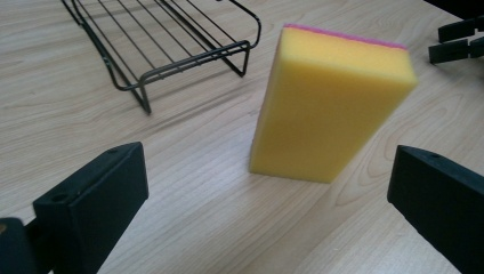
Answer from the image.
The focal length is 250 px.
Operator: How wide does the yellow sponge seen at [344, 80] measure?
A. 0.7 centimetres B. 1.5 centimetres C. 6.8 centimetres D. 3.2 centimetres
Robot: C. 6.8 centimetres
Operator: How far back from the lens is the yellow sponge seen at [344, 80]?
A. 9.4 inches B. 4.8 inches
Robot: B. 4.8 inches
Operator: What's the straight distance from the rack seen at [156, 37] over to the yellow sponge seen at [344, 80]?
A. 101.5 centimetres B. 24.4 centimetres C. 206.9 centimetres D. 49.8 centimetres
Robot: B. 24.4 centimetres
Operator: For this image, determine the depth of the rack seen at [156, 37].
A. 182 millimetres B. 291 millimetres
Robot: B. 291 millimetres
